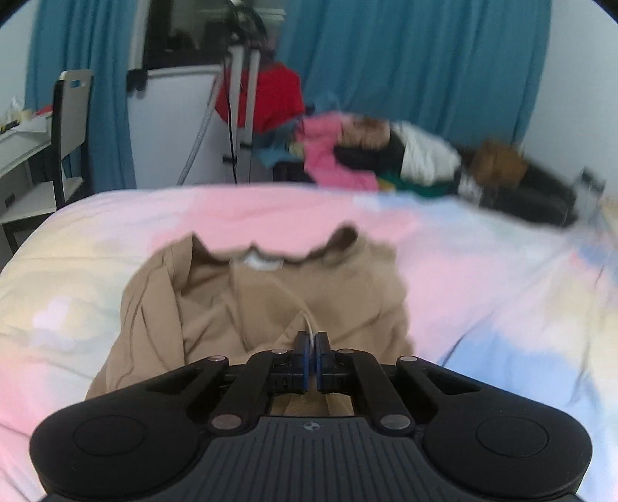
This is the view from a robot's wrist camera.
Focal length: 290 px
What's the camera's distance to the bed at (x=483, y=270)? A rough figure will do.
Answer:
about 34cm
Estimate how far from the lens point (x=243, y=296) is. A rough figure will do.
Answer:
about 19cm
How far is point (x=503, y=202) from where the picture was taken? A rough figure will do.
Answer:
about 99cm
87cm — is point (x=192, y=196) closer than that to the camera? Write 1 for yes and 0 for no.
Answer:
1
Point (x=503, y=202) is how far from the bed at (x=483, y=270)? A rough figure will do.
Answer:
about 90cm
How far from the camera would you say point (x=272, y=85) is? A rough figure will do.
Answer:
about 94cm
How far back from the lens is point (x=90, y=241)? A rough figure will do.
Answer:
about 27cm
